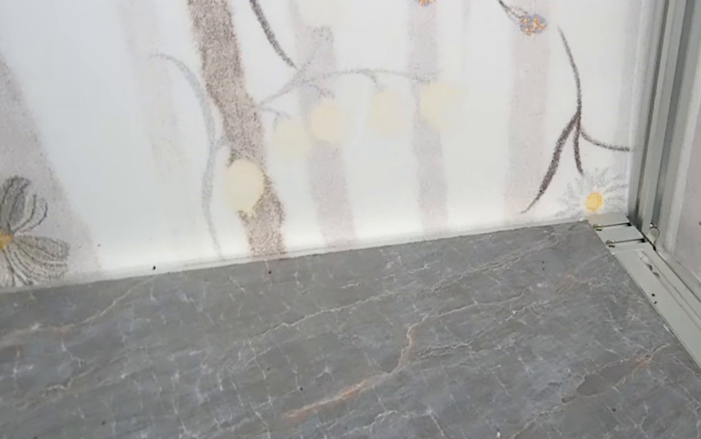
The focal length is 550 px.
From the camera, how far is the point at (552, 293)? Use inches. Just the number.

17.4

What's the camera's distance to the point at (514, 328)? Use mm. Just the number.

413

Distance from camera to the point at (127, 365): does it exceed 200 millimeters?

yes

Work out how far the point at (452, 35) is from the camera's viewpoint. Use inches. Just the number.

18.6

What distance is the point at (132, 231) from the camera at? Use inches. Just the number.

21.7

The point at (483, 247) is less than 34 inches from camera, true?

yes

